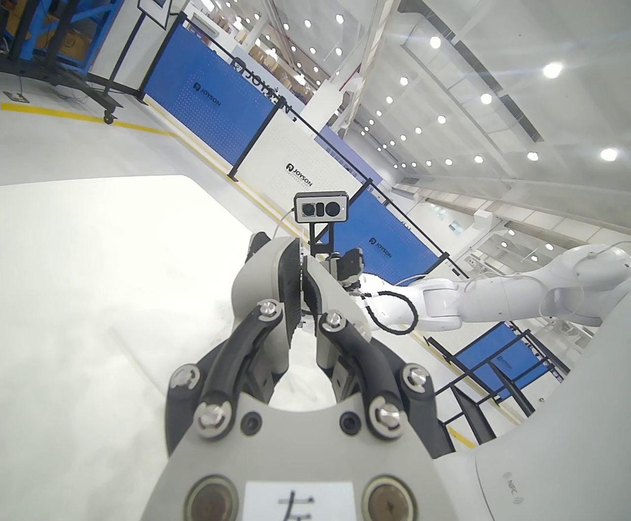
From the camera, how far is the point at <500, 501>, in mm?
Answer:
266 mm.
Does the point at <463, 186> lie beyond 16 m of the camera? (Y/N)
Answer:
N.
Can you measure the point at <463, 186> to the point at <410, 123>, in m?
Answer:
2.354 m.
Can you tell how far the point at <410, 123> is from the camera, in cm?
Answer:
642.7 cm.
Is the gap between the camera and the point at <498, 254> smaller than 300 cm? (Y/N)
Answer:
N.
